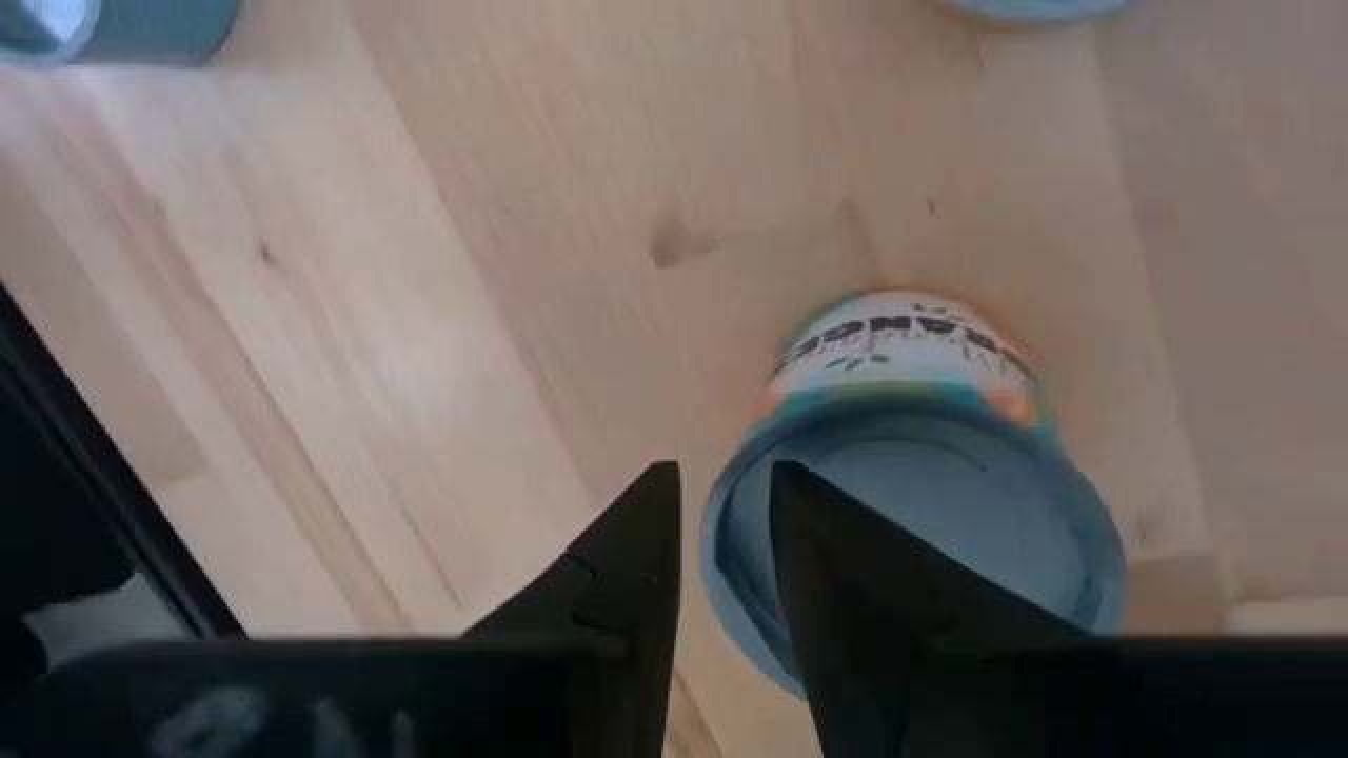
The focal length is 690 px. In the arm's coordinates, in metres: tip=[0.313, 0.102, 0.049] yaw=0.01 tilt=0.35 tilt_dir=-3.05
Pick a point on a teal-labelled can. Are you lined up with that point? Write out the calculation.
Teal-labelled can: pixel (161, 32)
Where the gripper would land: (744, 486)
Gap right in the image: about -0.149 m
Gap up in the image: about 0.073 m
Image right, in the arm's axes = (cos(yaw), sin(yaw)) = (cos(0.01), sin(0.01)) = (1.000, 0.010)
Image up, in the arm's axes = (-sin(yaw), cos(yaw)) = (-0.010, 1.000)
Move = gap right * image right + gap up * image up = -0.149 * (1.000, 0.010) + 0.073 * (-0.010, 1.000) = (-0.150, 0.072) m
Goal = tip + move = (0.313, 0.102) + (-0.150, 0.072) = (0.163, 0.174) m
Length of the move = sqrt((-0.150)^2 + 0.072^2) = 0.166 m
Lined up (within 0.02 m)? 0.166 >= 0.02, so no
